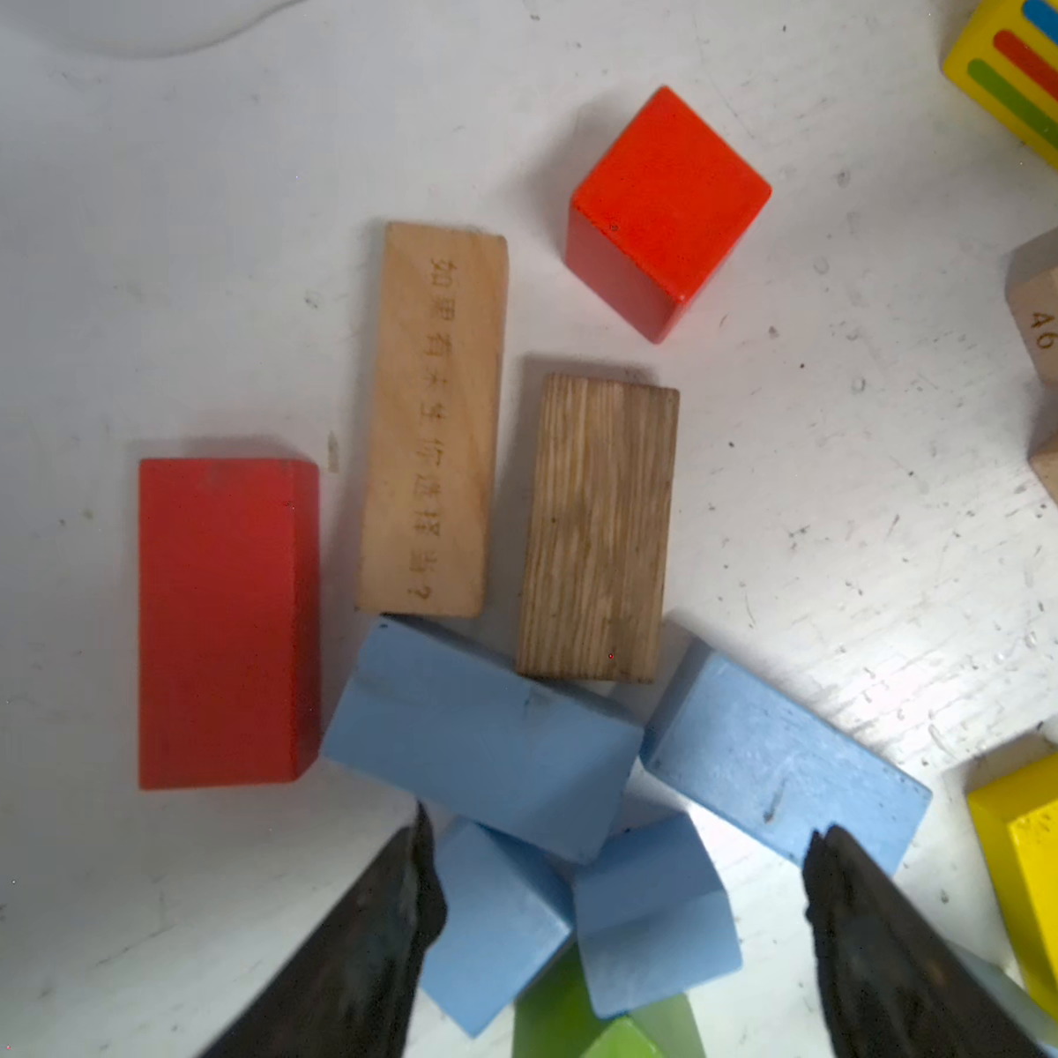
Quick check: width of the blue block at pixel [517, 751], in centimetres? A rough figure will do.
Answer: 3 centimetres.
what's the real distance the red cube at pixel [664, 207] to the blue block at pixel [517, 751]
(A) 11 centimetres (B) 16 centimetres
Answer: (A) 11 centimetres
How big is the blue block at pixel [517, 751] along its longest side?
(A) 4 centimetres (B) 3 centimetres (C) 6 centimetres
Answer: (C) 6 centimetres
